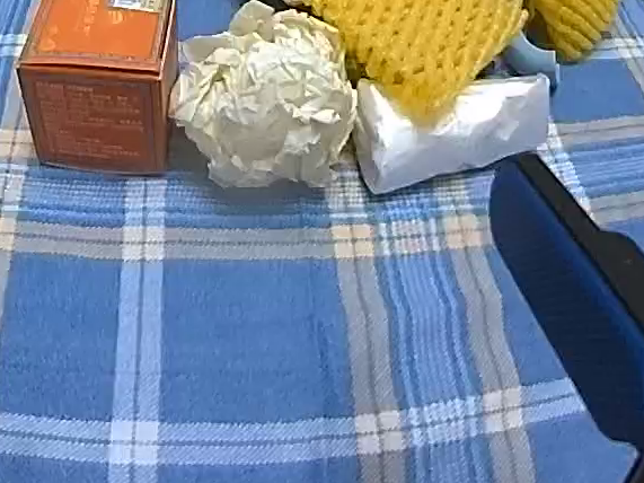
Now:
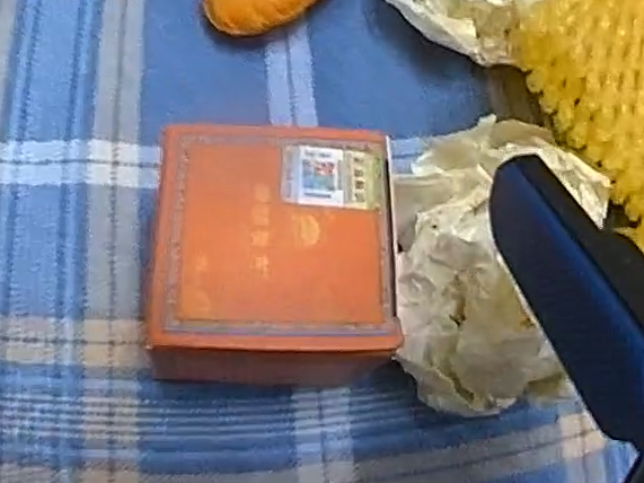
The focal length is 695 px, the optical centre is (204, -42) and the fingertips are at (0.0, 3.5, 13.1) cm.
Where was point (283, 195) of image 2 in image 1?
[106, 3]
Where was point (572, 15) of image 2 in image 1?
out of view
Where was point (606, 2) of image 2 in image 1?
out of view
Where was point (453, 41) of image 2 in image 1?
out of view
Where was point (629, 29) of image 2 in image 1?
out of view
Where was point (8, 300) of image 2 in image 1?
out of view
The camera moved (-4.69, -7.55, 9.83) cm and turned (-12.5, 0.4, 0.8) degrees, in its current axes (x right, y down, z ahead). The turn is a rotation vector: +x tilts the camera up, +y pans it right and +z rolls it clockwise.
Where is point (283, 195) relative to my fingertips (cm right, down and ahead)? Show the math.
Same point in image 1: (106, 3)
Lens distortion: small
With the camera's turn undone = (106, 3) rotated by (12.5, -0.4, -0.8) degrees = (100, -148)
Disparity in y = -148 − 195 = -343 px
Pixels from centre = -148 − (-42) = -106 px
Depth = (focal length × move down − pixels from centre × move ahead) ÷ disparity = (695 × (-7.55) − (-106) × 9.83) ÷ (-343) = (-5247.25 − (-1041.98)) ÷ (-343) = -4205.27 ÷ (-343) = 12.3 cm
Right of the camera ≈ 1.5 cm
Down from the camera ≈ 4.4 cm
From the fingertips = (right, down, depth) − fingertips = (1.5, 4.4, 12.3) − (0.0, 3.5, 13.1) = (1.5, 0.9, -0.8) cm
Is that point where the fingertips would close? yes
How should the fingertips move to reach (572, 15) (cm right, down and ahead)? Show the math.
Same point in image 1: out of view, so can't triangulate
Depth ≈ 14.1 cm
Right of the camera ≈ 8.3 cm
Down from the camera ≈ 1.3 cm
From the fingertips = (right, down, depth) − fingertips = (8.3, 1.3, 14.1) − (0.0, 3.5, 13.1) = (8.3, -2.2, 1.0) cm
Is that point where the fingertips would close? no
